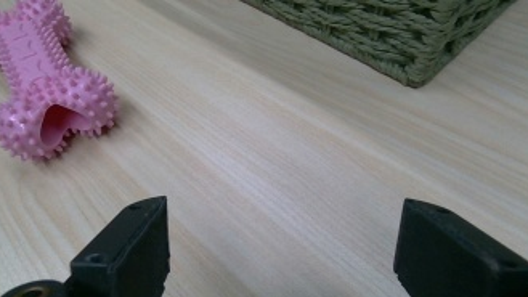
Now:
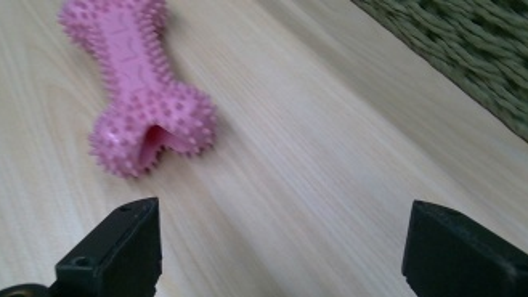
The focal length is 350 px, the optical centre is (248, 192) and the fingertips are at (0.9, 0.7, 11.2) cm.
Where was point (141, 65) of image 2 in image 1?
[39, 59]
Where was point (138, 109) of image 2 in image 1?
[37, 93]
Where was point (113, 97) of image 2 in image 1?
[14, 88]
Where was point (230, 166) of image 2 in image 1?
[136, 138]
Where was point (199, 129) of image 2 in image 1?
[96, 102]
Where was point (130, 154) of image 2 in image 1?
[32, 132]
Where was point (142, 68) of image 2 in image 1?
[40, 61]
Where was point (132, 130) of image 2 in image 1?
[31, 110]
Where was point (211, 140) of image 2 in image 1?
[112, 114]
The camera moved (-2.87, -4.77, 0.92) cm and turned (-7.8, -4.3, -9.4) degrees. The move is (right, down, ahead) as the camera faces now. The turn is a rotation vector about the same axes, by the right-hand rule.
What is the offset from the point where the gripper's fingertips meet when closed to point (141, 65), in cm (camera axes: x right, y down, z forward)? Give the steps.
Match in image 1: (39, 59)
Lens distortion: small
Without the rotation = (39, 59) rotated by (7.8, 4.3, 9.4) degrees = (89, -24)
Shift in y = -24 − 65 = -89 px
Pixels from centre = -24 − 192 = -216 px
Depth = (focal length × move down − pixels from centre × move ahead) ÷ shift = (350 × (-4.77) − (-216) × 0.92) ÷ (-89) = (-1669.5 − (-198.72)) ÷ (-89) = -1470.78 ÷ (-89) = 16.5 cm
Right of the camera = (x − centre x) × depth ÷ focal length = (141 − 248) × 16.5 ÷ 350 = -5.0 cm
Down from the camera = (y − centre y) × depth ÷ focal length = (65 − 192) × 16.5 ÷ 350 = -6.0 cm
From the fingertips = (right, down, depth) − fingertips = (-5.0, -6.0, 16.5) − (0.9, 0.7, 11.2) = (-5.9, -6.7, 5.3) cm
Is that point where the fingertips would close? no
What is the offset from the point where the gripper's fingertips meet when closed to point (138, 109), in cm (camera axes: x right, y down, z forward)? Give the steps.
Match in image 1: (37, 93)
Lens distortion: small
Without the rotation = (37, 93) rotated by (7.8, 4.3, 9.4) degrees = (84, 12)
Shift in y = 12 − 109 = -97 px
Pixels from centre = 12 − 192 = -180 px
Depth = (focal length × move down − pixels from centre × move ahead) ÷ shift = (350 × (-4.77) − (-180) × 0.92) ÷ (-97) = (-1669.5 − (-165.6)) ÷ (-97) = -1503.9 ÷ (-97) = 15.5 cm
Right of the camera = (x − centre x) × depth ÷ focal length = (138 − 248) × 15.5 ÷ 350 = -4.9 cm
Down from the camera = (y − centre y) × depth ÷ focal length = (109 − 192) × 15.5 ÷ 350 = -3.7 cm
From the fingertips = (right, down, depth) − fingertips = (-4.9, -3.7, 15.5) − (0.9, 0.7, 11.2) = (-5.8, -4.4, 4.3) cm
Is that point where the fingertips would close? no
